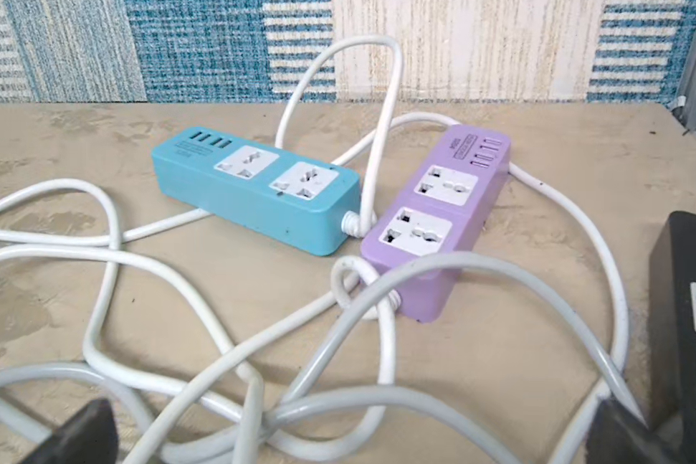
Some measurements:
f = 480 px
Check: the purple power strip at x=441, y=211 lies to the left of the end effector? No.
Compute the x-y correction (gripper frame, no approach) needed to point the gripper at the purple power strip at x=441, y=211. Shift 2.0in right and 2.8in down.
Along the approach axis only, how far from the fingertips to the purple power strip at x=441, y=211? That'd be 7.5in.
